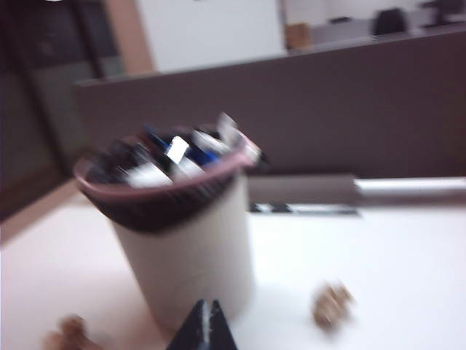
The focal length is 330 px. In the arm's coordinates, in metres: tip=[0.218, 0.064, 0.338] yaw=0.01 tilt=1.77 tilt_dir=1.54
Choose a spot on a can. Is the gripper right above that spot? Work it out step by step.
Can: pixel (183, 241)
Going straight down, the gripper lands: below the picture
Offset right in the picture ≈ -0.096 m
Offset up in the picture ≈ 0.293 m
Picture right, in the arm's axes = (cos(yaw), sin(yaw)) = (cos(0.01), sin(0.01)) = (1.000, 0.010)
Picture up, in the arm's axes = (-sin(yaw), cos(yaw)) = (-0.010, 1.000)
Move = offset right × picture right + offset up × picture up = -0.096 × (1.000, 0.010) + 0.293 × (-0.010, 1.000) = (-0.099, 0.292) m
Goal = tip + move = (0.218, 0.064) + (-0.099, 0.292) = (0.119, 0.356) m
Length of the move = √((-0.099)² + 0.292²) = 0.308 m
Lined up (within 0.02 m)? 0.308 ≥ 0.02, so no
